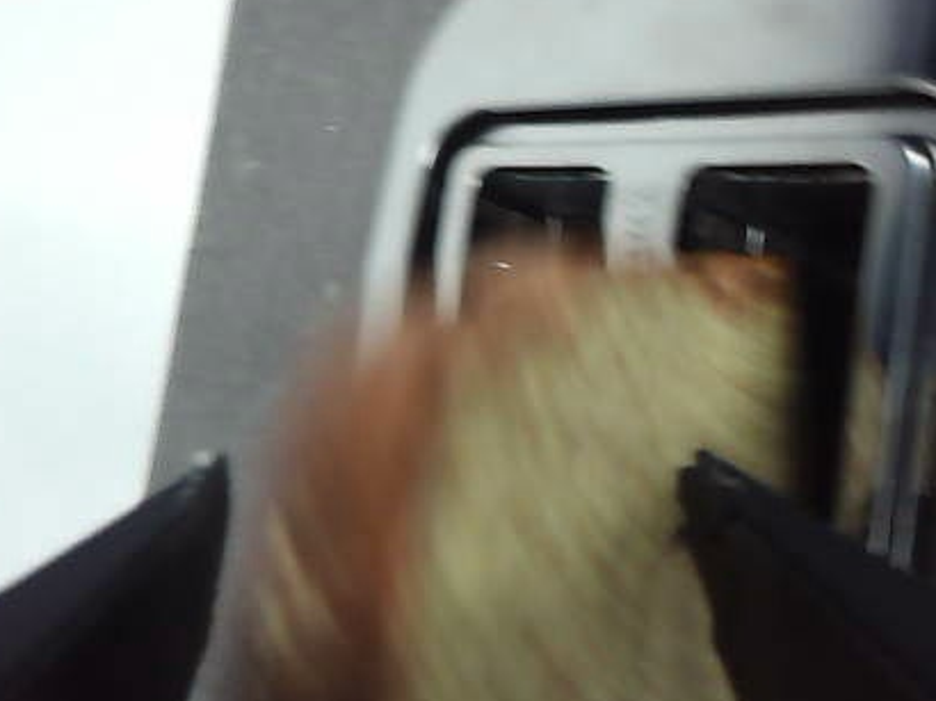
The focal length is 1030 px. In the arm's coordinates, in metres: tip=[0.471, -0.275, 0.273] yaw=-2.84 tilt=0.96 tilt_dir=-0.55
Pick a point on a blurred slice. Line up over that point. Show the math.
Blurred slice: at (512, 556)
Going straight down, the gripper lands at: (630, 508)
Offset right in the image ~ -0.013 m
Offset up in the image ~ -0.006 m
Image right, in the arm's axes = (cos(yaw), sin(yaw)) = (cos(-2.84), sin(-2.84)) = (-0.955, -0.297)
Image up, in the arm's axes = (-sin(yaw), cos(yaw)) = (0.297, -0.955)
Move = offset right * image right + offset up * image up = -0.013 * (-0.955, -0.297) + (-0.006) * (0.297, -0.955) = (0.011, 0.010) m
Goal = tip + move = (0.471, -0.275) + (0.011, 0.010) = (0.482, -0.265) m
Length of the move = sqrt(0.011**2 + 0.010**2) = 0.015 m
Lined up already (within 0.02 m)? 0.015 < 0.02, so yes
